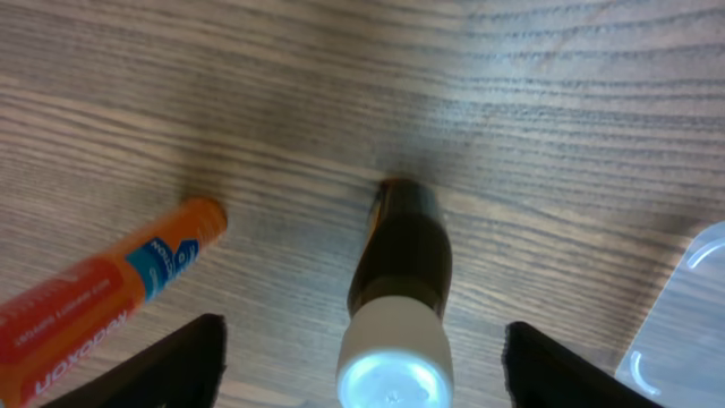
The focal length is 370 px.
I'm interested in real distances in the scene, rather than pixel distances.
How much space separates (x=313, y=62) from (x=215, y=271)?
0.130m

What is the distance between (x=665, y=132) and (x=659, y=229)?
0.157 feet

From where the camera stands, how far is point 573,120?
16.7 centimetres

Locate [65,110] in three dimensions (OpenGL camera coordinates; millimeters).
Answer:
(-159, 50, -194)

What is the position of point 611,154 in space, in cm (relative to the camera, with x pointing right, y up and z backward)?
(11.5, 2.3, -17.0)

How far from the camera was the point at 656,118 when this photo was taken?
0.535 feet

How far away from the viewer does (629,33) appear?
0.505 ft

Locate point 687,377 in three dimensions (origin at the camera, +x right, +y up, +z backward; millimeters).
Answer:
(179, -96, -202)

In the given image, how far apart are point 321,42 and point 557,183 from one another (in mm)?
131

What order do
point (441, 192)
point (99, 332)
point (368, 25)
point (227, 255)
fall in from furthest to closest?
1. point (227, 255)
2. point (441, 192)
3. point (368, 25)
4. point (99, 332)

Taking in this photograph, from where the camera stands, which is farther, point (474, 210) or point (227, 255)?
point (227, 255)

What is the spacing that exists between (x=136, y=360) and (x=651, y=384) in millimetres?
258

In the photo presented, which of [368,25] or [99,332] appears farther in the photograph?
[368,25]

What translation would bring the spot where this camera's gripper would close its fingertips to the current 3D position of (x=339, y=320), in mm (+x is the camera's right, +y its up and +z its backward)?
(-14, -34, -122)

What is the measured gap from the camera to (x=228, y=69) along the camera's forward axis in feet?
0.582

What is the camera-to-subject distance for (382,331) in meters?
0.087

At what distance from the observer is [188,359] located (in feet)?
0.252

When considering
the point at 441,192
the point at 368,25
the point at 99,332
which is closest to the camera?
the point at 99,332

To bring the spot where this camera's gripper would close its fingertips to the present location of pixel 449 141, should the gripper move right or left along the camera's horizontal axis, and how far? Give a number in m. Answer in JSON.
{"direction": "right", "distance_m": 0.042}

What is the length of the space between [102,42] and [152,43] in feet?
0.087

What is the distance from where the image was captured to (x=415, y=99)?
172 millimetres

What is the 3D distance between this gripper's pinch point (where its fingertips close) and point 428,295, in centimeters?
2.3

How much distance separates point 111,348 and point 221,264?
110 mm

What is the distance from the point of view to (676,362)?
199mm

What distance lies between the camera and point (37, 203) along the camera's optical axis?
0.703ft

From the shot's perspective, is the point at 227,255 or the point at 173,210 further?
the point at 227,255

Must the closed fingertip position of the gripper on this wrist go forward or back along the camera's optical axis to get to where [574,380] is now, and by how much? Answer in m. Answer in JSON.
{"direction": "back", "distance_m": 0.030}
